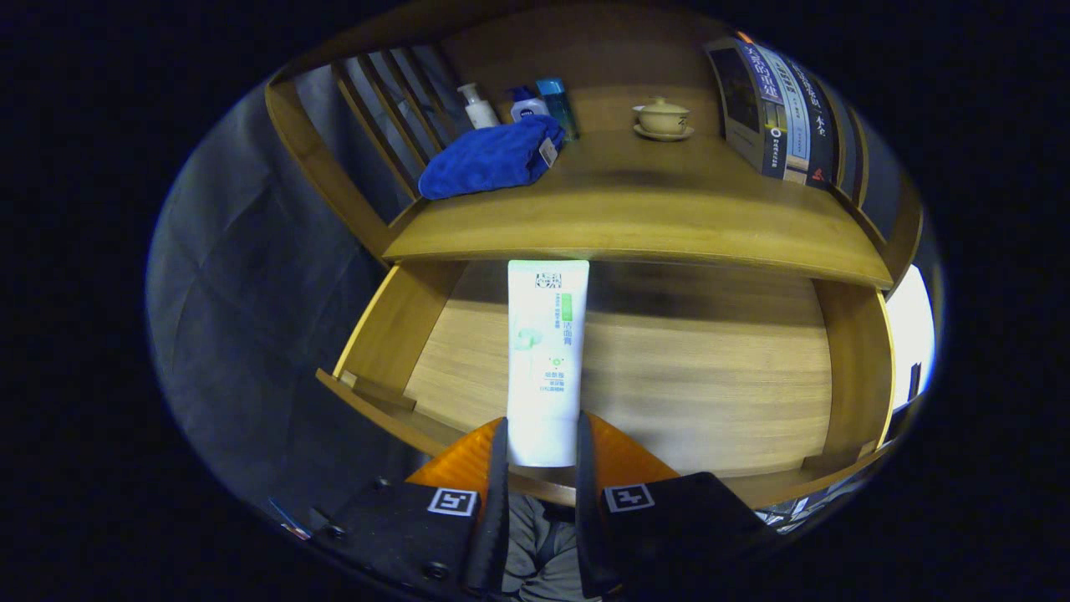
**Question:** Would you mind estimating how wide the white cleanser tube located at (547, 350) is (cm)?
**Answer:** about 3.6 centimetres

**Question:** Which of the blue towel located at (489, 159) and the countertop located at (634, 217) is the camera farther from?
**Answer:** the blue towel

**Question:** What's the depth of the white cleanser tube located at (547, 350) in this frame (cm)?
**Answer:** about 13.1 centimetres

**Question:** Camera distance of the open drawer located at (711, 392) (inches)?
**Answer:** about 8.9 inches

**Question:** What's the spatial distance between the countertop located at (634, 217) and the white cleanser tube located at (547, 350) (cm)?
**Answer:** about 16.0 centimetres

